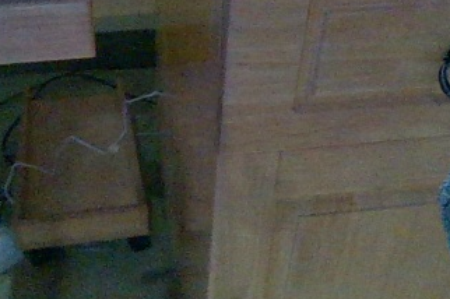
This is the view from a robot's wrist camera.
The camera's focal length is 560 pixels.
- the panelled drawer at (341, 30) left or right of hand: Right.
- tool tip to the panelled drawer at (341, 30) along axis: 32.1cm.
